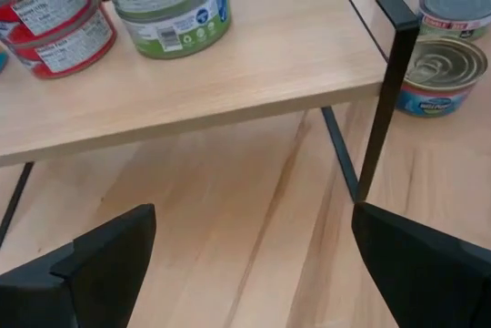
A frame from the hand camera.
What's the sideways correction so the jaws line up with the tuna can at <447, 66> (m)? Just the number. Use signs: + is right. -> +0.223
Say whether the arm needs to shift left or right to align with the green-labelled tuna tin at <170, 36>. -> left
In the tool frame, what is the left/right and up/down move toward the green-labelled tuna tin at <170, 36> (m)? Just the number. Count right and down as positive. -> -0.048, -0.071
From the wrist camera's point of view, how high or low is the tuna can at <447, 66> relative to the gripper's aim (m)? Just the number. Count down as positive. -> -0.050
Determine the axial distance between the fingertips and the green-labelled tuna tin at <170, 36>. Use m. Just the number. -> 0.136
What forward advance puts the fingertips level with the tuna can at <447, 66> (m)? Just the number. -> 0.224
